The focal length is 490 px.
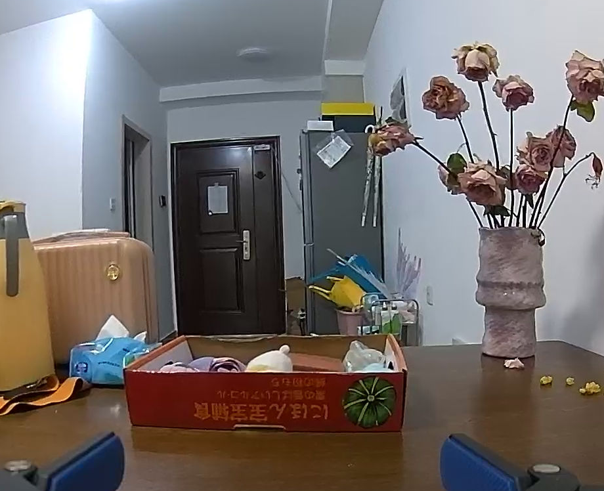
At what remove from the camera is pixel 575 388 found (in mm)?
618

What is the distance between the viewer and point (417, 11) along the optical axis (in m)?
2.16

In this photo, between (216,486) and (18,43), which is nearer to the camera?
(216,486)

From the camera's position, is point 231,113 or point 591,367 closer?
point 591,367

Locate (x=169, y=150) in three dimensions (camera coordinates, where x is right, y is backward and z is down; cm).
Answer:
(-142.6, -513.7, -106.1)

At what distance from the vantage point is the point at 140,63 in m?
4.14

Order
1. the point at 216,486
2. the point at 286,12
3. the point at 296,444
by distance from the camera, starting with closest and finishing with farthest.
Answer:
1. the point at 216,486
2. the point at 296,444
3. the point at 286,12

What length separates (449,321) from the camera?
1908 millimetres

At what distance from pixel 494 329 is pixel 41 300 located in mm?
804

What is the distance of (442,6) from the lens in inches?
69.20

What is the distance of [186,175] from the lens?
5164 mm

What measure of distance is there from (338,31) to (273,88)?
155.1cm

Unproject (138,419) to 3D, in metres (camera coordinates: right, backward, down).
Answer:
(-0.196, -0.534, 0.203)

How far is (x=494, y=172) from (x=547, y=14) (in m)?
0.58

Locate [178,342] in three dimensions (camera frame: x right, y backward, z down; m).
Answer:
(-0.189, -0.721, 0.147)

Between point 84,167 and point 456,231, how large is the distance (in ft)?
7.80

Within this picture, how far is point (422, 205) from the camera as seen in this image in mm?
2343

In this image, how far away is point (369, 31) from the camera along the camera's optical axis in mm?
3431

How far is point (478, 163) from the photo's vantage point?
0.73 m

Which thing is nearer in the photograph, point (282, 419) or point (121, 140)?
point (282, 419)

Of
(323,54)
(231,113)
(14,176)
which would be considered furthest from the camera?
(231,113)

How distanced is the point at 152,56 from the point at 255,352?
3995 millimetres

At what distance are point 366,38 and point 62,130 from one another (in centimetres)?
231.1
